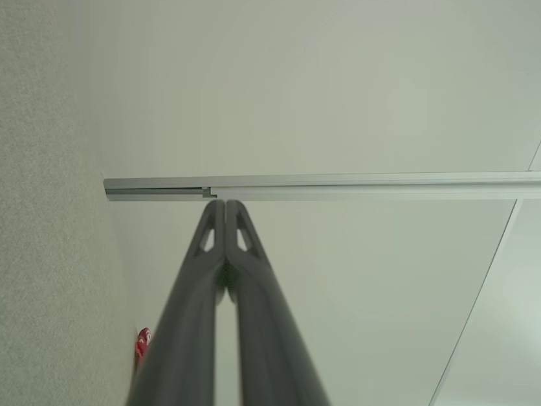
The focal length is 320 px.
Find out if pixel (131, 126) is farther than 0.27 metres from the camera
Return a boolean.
true
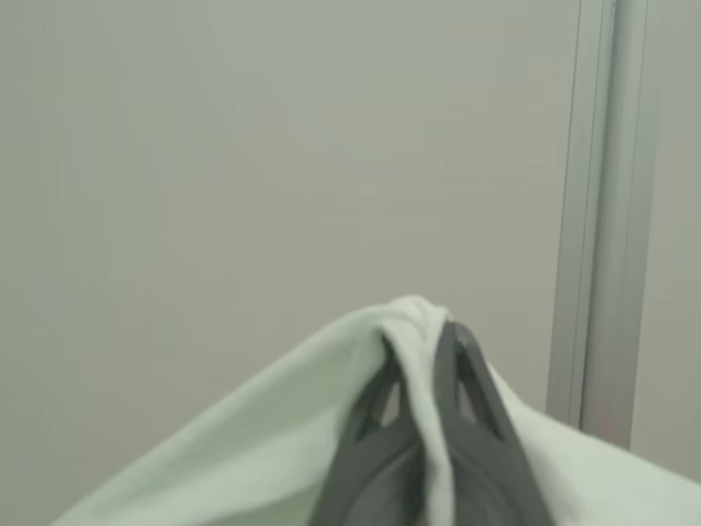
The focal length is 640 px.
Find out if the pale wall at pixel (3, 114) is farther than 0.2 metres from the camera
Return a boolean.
true
